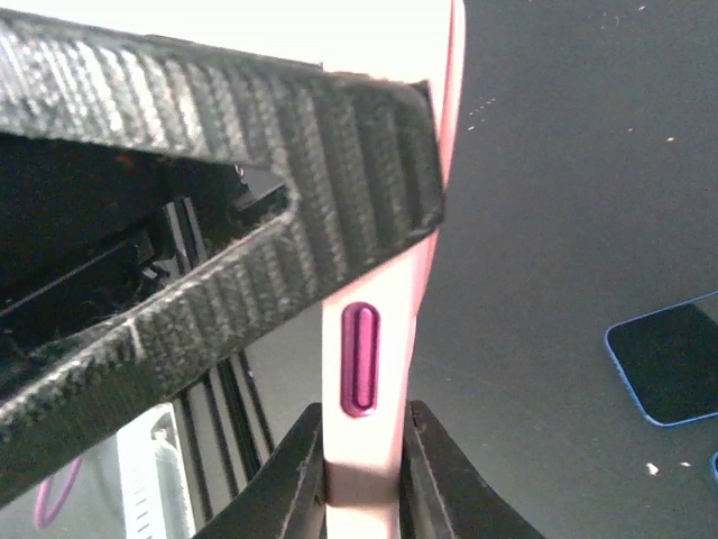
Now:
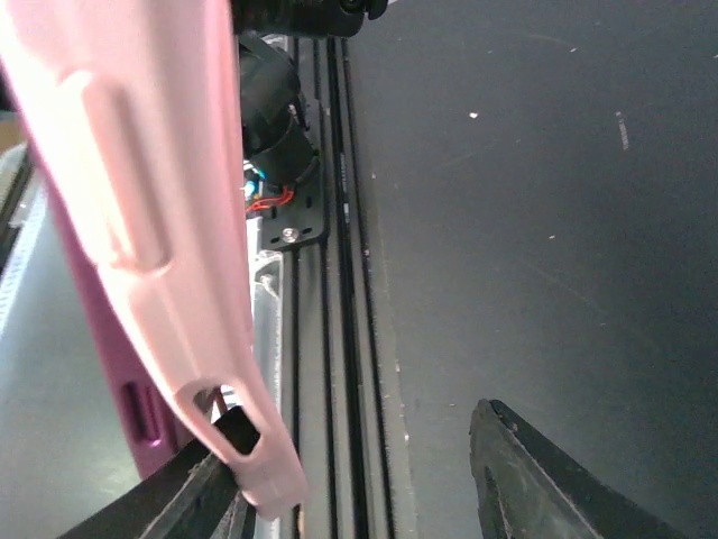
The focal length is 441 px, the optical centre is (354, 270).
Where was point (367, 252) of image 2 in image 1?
[250, 372]
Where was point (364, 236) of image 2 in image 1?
[240, 362]
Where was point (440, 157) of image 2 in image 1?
hidden
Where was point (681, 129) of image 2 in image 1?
[461, 193]
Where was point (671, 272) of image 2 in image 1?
[486, 316]
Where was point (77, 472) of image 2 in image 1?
out of view
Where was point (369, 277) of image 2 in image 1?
[254, 401]
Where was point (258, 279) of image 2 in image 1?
[154, 436]
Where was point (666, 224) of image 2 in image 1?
[472, 275]
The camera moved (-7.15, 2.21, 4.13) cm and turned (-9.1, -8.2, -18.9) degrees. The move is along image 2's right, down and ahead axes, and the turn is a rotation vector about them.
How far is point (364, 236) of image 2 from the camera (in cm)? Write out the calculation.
Match in image 1: (240, 362)
Lens distortion: small
Without the rotation = (240, 362) rotated by (9.1, 8.2, 18.9) degrees = (294, 260)
Shift in x = 294 - 364 = -70 px
Pixels from centre = 294 - 354 = -60 px
Depth = (focal length × move right - pixels from centre × move ahead) / shift = (441 × (-7.15) - (-60) × 4.13) / (-70) = (-3153.15 - (-247.8)) / (-70) = -2905.35 / (-70) = 41.5 cm
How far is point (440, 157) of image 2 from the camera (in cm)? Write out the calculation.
Match in image 1: hidden, so can't triangulate
Depth by eye ≈ 42.3 cm
